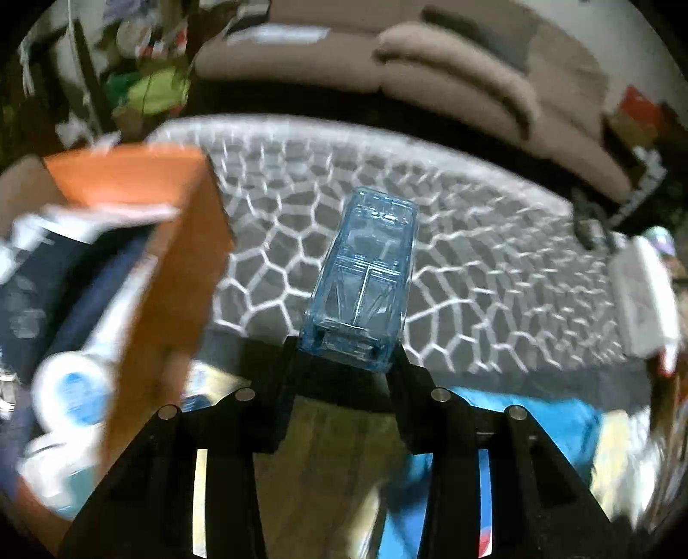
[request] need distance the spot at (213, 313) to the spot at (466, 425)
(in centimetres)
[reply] Close to 17 centimetres.
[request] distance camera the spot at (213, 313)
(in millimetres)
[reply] 175 millimetres or so.
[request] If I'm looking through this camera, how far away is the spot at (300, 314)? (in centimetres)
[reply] The camera is 18 centimetres from the spot at (300, 314).
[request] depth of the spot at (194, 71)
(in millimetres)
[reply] Roughly 586 millimetres.
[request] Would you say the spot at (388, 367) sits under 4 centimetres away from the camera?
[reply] no
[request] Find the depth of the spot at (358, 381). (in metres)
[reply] Depth: 0.17 metres.
